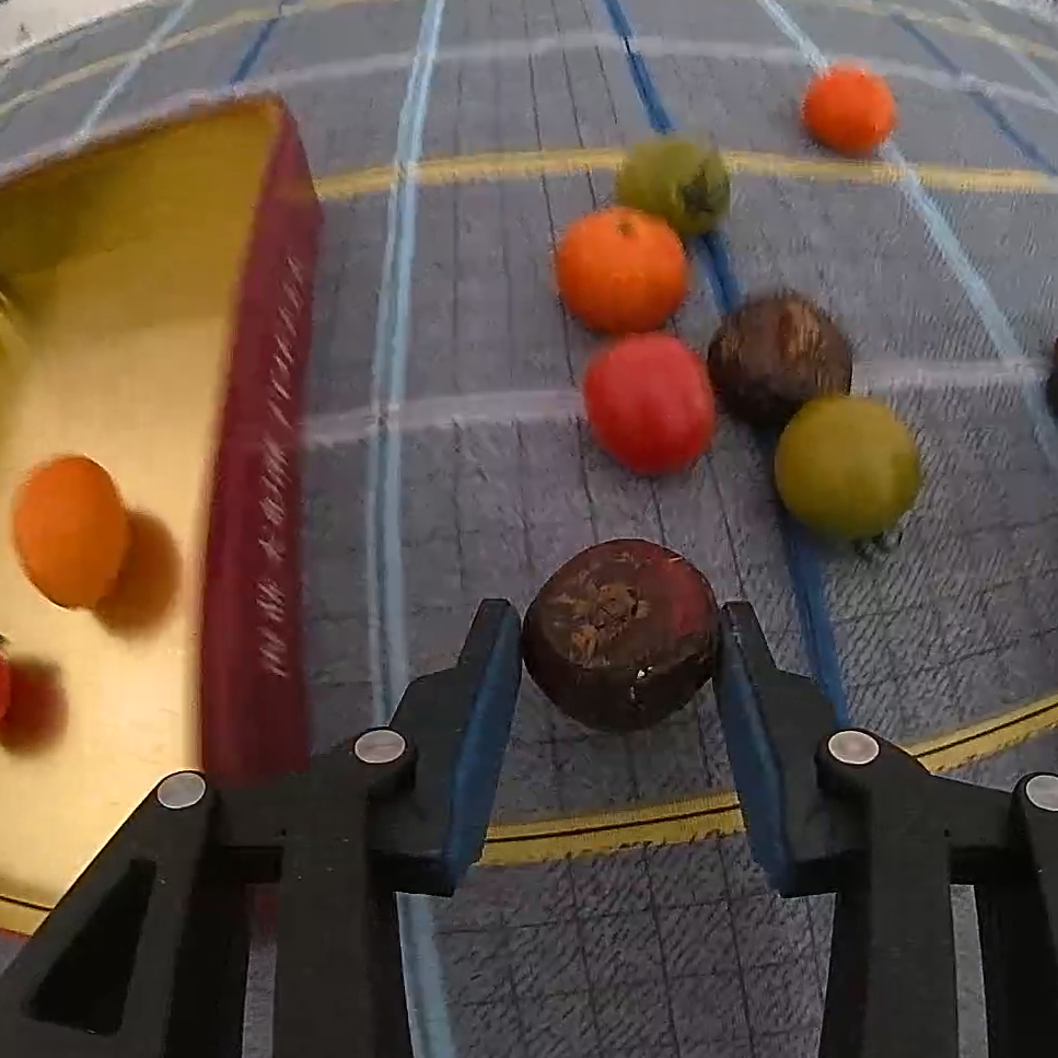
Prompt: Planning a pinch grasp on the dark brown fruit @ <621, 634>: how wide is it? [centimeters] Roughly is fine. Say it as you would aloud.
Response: four centimetres

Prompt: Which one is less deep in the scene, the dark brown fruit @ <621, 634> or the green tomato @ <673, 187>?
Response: the dark brown fruit

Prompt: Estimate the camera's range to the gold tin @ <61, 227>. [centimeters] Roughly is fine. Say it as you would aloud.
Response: nineteen centimetres

